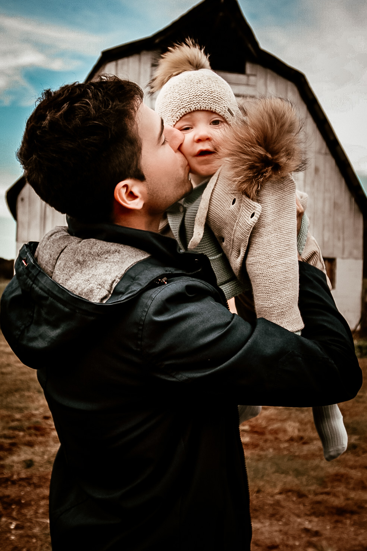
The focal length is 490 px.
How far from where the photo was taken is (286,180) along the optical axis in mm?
1392

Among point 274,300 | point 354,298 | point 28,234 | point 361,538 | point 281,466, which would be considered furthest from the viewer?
point 354,298

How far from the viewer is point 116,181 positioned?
1.17 metres

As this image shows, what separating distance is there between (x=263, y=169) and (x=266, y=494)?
3.15m

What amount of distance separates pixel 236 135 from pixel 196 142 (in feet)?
0.73

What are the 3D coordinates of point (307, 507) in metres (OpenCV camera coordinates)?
(0.90, 1.69, 3.63)

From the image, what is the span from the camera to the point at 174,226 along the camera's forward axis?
1.58 metres

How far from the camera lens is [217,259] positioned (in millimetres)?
1502

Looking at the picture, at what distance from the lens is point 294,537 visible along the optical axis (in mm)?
3233

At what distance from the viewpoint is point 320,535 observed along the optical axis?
327 centimetres

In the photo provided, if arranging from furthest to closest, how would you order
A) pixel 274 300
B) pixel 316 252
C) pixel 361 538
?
pixel 361 538
pixel 316 252
pixel 274 300

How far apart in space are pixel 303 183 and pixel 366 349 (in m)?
3.07

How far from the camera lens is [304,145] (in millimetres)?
1457

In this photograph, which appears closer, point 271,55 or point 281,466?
point 281,466

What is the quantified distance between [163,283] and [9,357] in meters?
7.56

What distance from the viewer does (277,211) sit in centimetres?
136

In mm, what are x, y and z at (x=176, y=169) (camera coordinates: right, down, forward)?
(-17, -277, 1274)

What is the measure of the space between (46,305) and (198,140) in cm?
80

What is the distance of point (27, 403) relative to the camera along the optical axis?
18.9ft

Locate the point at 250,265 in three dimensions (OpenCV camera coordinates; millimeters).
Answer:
(184, -29, 1362)

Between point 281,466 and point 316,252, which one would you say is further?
point 281,466

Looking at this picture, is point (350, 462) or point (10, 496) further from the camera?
point (350, 462)

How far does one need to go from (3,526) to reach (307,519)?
2.08m
